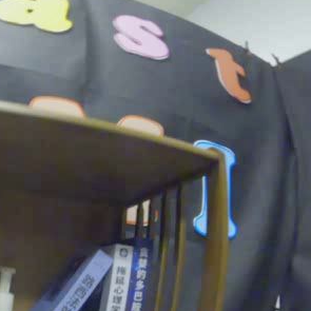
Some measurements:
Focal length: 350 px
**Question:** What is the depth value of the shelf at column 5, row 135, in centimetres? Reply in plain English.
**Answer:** Along the camera's viewing axis, the shelf at column 5, row 135 is 43.1cm out.

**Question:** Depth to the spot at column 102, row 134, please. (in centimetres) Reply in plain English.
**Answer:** Relative to the camera, the spot at column 102, row 134 sits at a depth of 44.0cm.

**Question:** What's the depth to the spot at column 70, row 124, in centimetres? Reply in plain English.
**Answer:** Seen from the camera, the spot at column 70, row 124 lies at a depth of 41.4cm.

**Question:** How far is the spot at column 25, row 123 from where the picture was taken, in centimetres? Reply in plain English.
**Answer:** The spot at column 25, row 123 is at a depth of 40.2cm.

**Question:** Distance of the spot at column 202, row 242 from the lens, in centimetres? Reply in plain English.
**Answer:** The camera depth at the spot at column 202, row 242 is 91.3cm.

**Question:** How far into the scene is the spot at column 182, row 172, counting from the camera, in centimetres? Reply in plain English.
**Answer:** The depth of the spot at column 182, row 172 is 55.1cm.

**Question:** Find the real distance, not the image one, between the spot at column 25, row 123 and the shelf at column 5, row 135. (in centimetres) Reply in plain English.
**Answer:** Measured point to point, the spot at column 25, row 123 and the shelf at column 5, row 135 are 5.2cm apart.

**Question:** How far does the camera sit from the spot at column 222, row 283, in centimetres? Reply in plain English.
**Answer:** The estimated depth of the spot at column 222, row 283 from the camera is 41.4cm.

